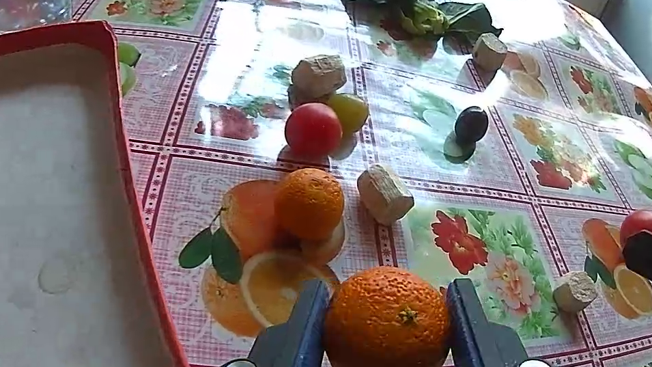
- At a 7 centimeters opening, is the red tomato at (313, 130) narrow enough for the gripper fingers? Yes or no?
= yes
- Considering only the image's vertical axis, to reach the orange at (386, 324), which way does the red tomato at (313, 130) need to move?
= down
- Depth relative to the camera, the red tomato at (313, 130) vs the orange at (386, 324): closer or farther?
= farther
